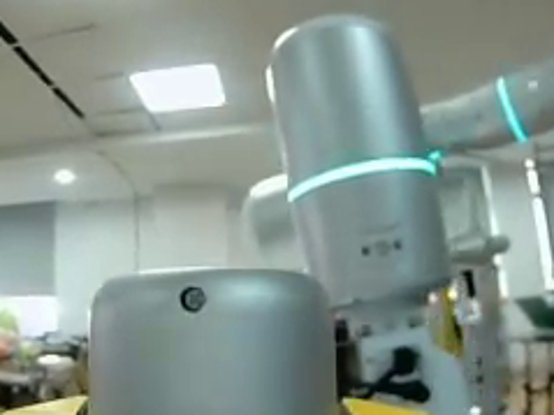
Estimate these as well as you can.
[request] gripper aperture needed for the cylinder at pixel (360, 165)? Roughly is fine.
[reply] 0.09 metres
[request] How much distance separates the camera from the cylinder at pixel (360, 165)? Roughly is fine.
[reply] 0.28 metres
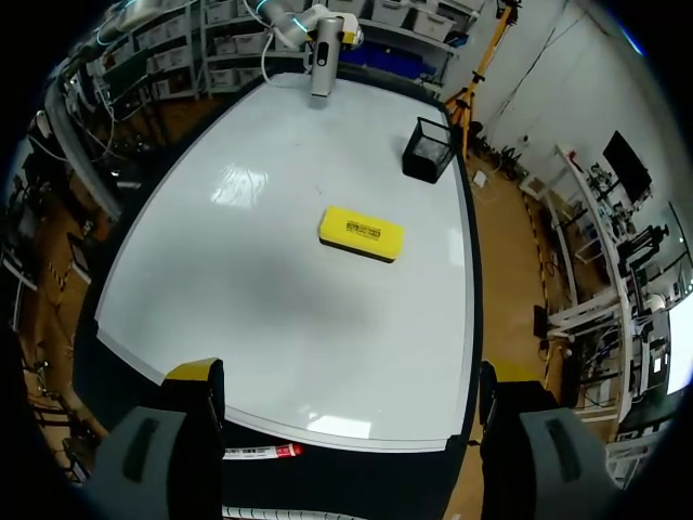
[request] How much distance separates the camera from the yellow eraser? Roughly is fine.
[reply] 0.29 metres
